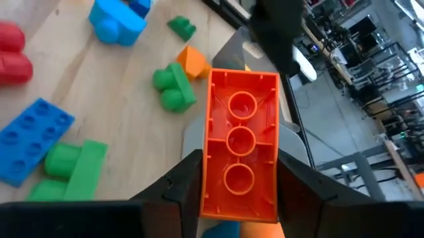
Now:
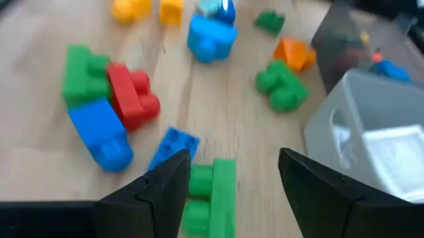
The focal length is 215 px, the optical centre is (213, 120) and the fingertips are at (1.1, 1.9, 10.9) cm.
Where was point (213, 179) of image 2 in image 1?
[77, 160]
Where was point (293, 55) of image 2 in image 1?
[191, 65]
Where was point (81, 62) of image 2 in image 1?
out of view
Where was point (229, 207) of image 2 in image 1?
[88, 189]
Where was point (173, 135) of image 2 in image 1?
[41, 108]
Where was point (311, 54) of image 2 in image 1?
[208, 69]
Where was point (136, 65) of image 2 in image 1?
[10, 16]
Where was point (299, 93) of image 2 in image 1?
[188, 98]
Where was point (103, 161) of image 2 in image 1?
out of view
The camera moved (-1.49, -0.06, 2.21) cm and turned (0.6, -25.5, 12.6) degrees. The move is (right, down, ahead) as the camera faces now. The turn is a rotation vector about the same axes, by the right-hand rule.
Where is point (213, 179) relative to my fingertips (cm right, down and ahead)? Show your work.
In image 1: (77, 160)
Lens distortion: small
Corrected for the turn = (77, 160) rotated by (-0.6, 25.5, -12.6) degrees = (196, 172)
Disparity in x = 196 - 213 = -17 px
Pixels from centre = 196 - 213 = -17 px
Depth = (focal length * move right - pixels from centre * move ahead) / disparity = (215 * (-1.49) - (-17) * 2.21) / (-17) = (-320.35 - (-37.57)) / (-17) = -282.78 / (-17) = 16.6 cm
Right of the camera = (x - centre x) * depth / focal length = (213 - 213) * 16.6 / 215 = 0.0 cm
Down from the camera = (y - centre y) * depth / focal length = (179 - 120) * 16.6 / 215 = 4.6 cm
Offset = (right, down, depth) - fingertips = (0.0, 4.6, 16.6) - (1.1, 1.9, 10.9) = (-1.1, 2.7, 5.7) cm
If I closed now, would that point be between the fingertips? no
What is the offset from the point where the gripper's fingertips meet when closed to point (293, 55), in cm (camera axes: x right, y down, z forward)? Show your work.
In image 1: (191, 65)
Lens distortion: small
Corrected for the turn = (191, 65) rotated by (-0.6, 25.5, -12.6) degrees = (277, 61)
Disparity in x = 277 - 293 = -16 px
Pixels from centre = 277 - 213 = 64 px
Depth = (focal length * move right - pixels from centre * move ahead) / disparity = (215 * (-1.49) - 64 * 2.21) / (-16) = (-320.35 - 141.44) / (-16) = -461.79 / (-16) = 28.9 cm
Right of the camera = (x - centre x) * depth / focal length = (293 - 213) * 28.9 / 215 = 10.8 cm
Down from the camera = (y - centre y) * depth / focal length = (55 - 120) * 28.9 / 215 = -8.7 cm
Offset = (right, down, depth) - fingertips = (10.8, -8.7, 28.9) - (1.1, 1.9, 10.9) = (9.7, -10.6, 18.0) cm
If I closed now, would that point be between the fingertips? no
